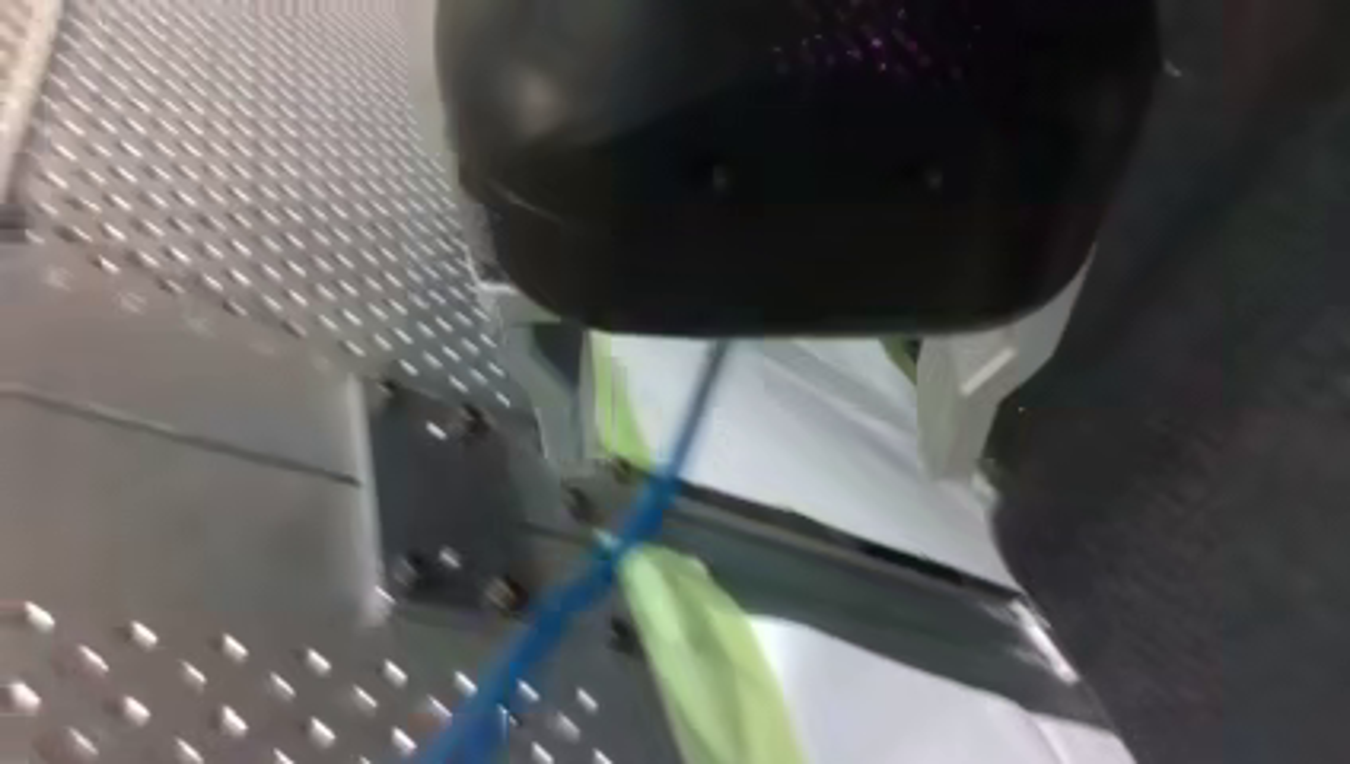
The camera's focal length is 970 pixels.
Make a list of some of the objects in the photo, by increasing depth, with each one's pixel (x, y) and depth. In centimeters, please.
blue cable: [476, 730], 25.2 cm
green strip: [721, 698], 31.9 cm
white paper sheet: [851, 705], 37.0 cm
green strip: [619, 434], 42.1 cm
dark gray fabric: [1176, 488], 56.9 cm
white paper sheet: [826, 431], 58.9 cm

